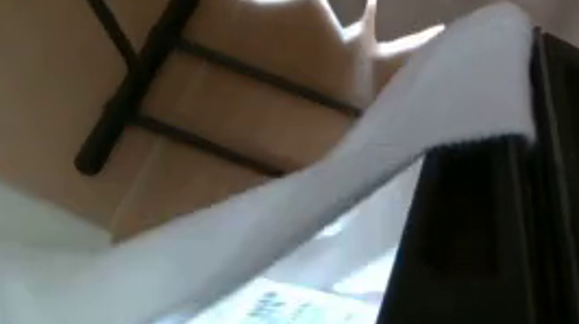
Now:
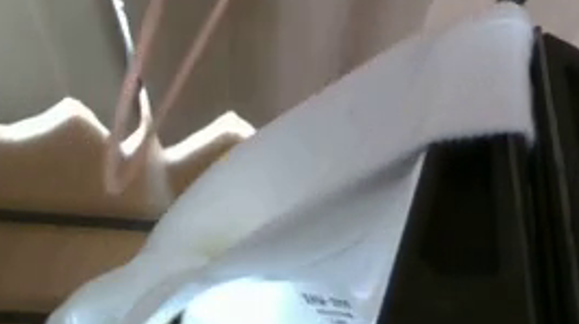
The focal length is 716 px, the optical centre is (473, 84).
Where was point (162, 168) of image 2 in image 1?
[370, 61]
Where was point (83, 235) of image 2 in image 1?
[294, 101]
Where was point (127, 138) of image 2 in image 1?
[349, 25]
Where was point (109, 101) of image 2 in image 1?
out of view
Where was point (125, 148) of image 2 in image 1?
[344, 34]
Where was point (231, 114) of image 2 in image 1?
[443, 28]
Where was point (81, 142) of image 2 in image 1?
[310, 19]
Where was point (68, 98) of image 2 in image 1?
out of view
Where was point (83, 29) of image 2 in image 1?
out of view
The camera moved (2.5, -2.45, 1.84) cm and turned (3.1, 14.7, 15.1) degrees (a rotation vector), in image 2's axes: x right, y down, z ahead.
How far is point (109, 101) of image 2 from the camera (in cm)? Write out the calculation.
In image 1: out of view, so can't triangulate
Estimated depth: about 119.0 cm
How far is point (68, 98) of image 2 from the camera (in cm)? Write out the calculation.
In image 1: out of view, so can't triangulate
Estimated depth: about 127.2 cm
